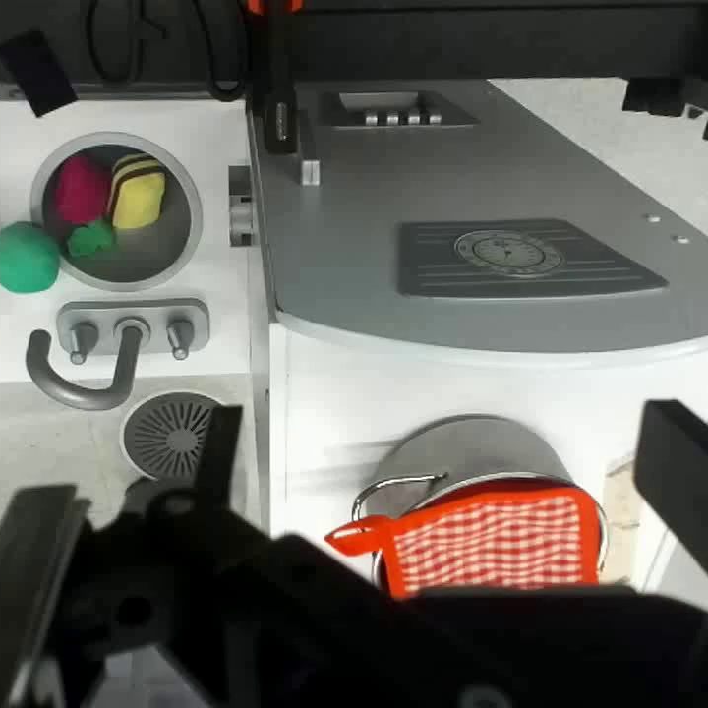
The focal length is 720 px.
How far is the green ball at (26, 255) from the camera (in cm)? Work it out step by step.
True size ≈ 6.6 cm
Endpoints: (26, 222), (26, 292)
Size in the image = 292 - 222 = 70 px
Distance = focal length * true size / size in the image = 720 * 6.6 / 70 = 67.9 cm
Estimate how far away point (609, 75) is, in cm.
42.8
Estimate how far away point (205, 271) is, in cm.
75.2
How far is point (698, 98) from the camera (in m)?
0.44
